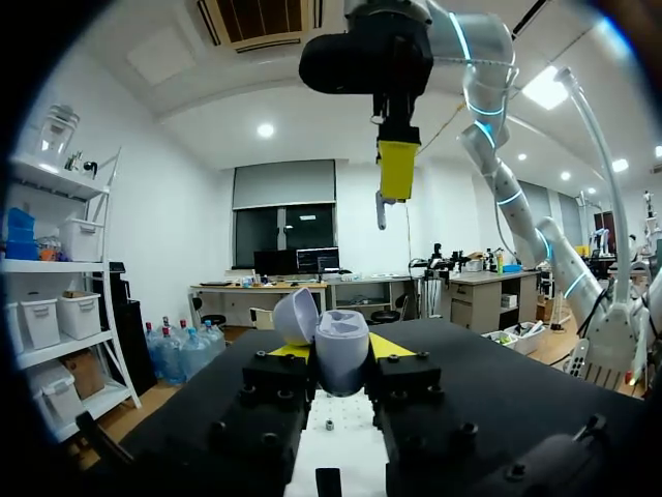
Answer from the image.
1. Can you tell how far the spot at pixel (188,351) is from the camera? I need it in metres.
about 1.19 m
2. Distance from camera: which is greater, the spot at pixel (188,319) or the spot at pixel (274,182)?
the spot at pixel (274,182)
3. please estimate depth for the spot at pixel (223,179)
I need it in metres.
about 2.91 m
4. Work out how far the spot at pixel (522,273) is from the camera's viewpoint. I need it in metres.
about 1.58 m
5. distance camera the spot at pixel (171,283)
I need it in metres.
about 1.80 m
6. Judging from the image, how far is the spot at pixel (356,192) from the spot at pixel (223,179)? I need it in metres.
about 2.07 m
7. In the actual world, the spot at pixel (171,283) is how far from the spot at pixel (274,182)? I need it in metres.
about 1.98 m
8. Give me the depth of the spot at pixel (356,192). I need it in metres.
about 3.02 m
